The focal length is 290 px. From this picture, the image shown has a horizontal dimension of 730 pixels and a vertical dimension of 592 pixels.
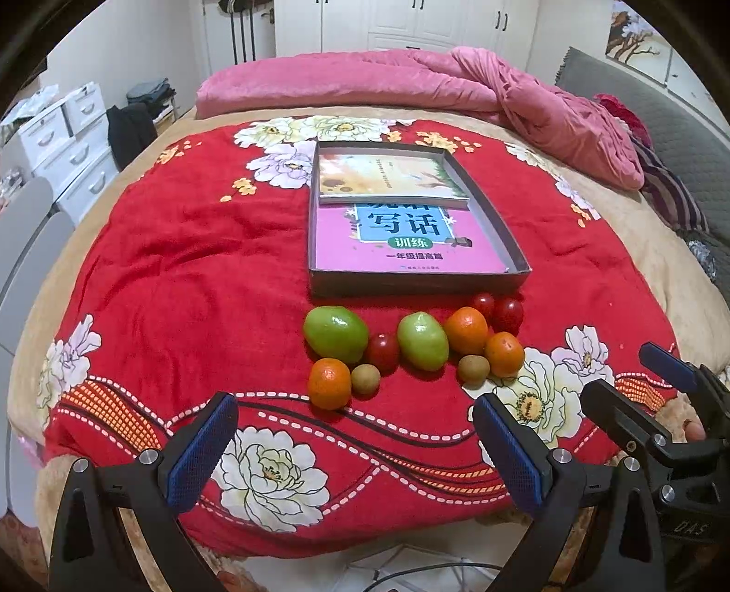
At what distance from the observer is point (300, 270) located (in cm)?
28.1

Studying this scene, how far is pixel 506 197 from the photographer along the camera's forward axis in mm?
403

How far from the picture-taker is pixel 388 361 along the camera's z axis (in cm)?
22.4

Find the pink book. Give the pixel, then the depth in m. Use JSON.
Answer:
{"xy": [406, 242], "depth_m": 0.314}

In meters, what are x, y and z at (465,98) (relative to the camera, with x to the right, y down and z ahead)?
(0.305, -0.608, 0.676)

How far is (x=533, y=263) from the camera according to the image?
318mm

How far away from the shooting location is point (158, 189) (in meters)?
0.351

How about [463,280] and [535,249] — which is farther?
[535,249]

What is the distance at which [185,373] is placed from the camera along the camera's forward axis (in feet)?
0.672

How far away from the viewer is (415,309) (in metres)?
0.263

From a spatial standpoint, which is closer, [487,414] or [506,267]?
[487,414]

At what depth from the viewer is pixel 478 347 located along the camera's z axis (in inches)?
9.03

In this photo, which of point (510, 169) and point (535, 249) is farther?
point (510, 169)

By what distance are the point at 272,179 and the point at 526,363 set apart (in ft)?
1.278

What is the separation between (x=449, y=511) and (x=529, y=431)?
6.38 inches

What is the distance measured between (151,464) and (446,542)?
0.647 metres

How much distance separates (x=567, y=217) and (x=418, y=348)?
0.392 metres

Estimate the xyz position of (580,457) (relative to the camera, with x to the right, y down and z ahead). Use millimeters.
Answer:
(215, 154, 186)
